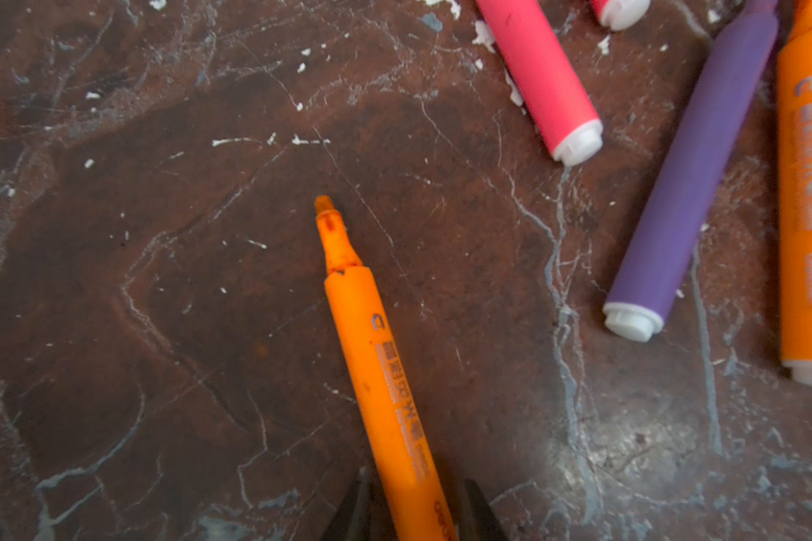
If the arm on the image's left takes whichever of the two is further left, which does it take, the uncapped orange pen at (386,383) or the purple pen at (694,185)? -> the uncapped orange pen
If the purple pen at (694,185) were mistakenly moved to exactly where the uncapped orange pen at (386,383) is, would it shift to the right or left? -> left
